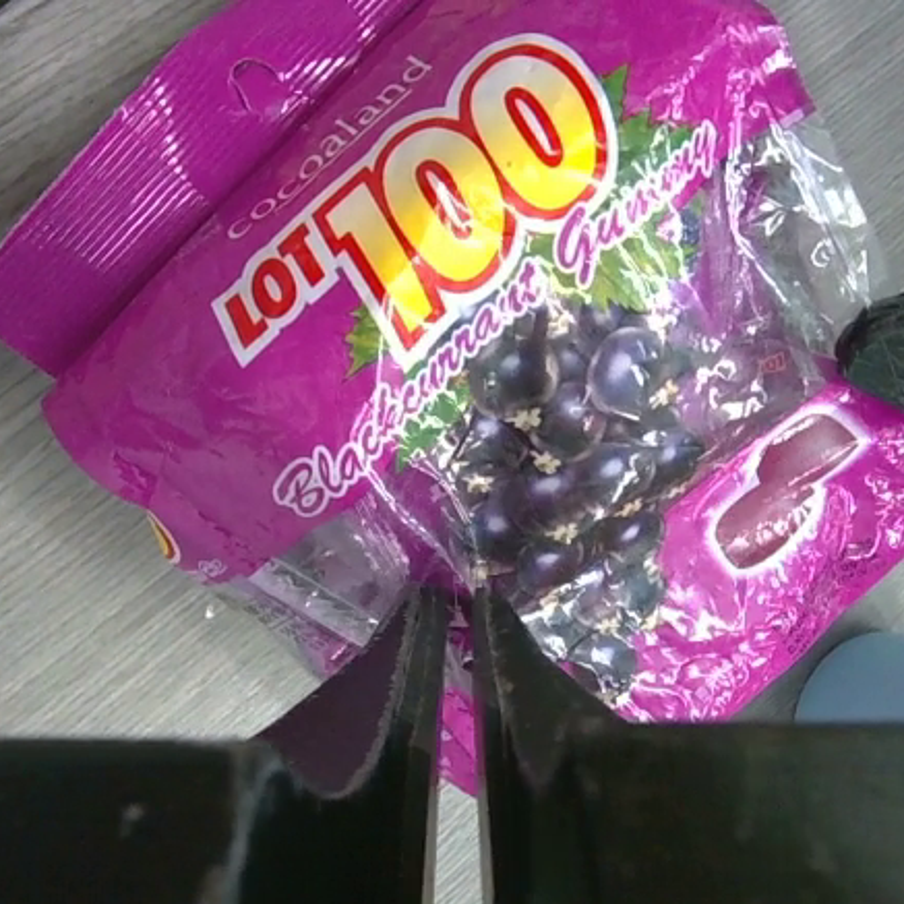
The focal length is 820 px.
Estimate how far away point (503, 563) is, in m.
0.145
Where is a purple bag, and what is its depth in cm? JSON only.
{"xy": [491, 311], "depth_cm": 13.3}
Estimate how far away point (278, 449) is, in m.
0.129
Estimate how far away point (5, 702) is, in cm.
18.3
